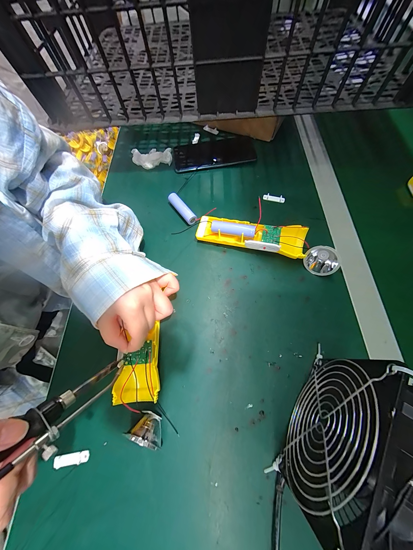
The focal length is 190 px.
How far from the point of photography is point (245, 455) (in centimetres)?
20.3

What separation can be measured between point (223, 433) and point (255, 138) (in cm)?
51.0

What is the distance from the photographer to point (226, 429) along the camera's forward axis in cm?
21.2

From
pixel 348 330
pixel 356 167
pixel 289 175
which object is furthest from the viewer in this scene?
pixel 356 167

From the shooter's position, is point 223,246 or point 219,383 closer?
point 219,383

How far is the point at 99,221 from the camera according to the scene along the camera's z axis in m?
0.216

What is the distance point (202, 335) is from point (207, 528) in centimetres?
17.8

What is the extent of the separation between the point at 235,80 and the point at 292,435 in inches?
16.70

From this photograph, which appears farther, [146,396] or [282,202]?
[282,202]

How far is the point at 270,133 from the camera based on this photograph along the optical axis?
0.379 metres

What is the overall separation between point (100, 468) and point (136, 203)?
371mm

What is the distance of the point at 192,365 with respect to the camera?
0.241 metres

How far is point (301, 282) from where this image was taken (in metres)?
0.276

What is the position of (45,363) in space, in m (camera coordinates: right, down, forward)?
(-0.269, 0.149, 0.318)

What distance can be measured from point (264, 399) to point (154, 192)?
0.374 meters

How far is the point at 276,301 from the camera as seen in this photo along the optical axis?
0.879 ft

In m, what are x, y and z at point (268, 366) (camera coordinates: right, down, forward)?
(0.077, 0.114, 0.235)

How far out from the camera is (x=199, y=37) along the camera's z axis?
0.217 metres

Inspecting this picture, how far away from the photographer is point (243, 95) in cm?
26.3

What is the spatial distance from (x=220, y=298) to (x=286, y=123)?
41.8cm

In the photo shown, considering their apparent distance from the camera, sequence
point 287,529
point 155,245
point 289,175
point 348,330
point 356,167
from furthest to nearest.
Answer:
point 356,167 → point 289,175 → point 155,245 → point 348,330 → point 287,529

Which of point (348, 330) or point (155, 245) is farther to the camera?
point (155, 245)

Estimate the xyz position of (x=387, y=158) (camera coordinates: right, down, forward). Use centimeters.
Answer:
(35.9, -23.1, 37.6)
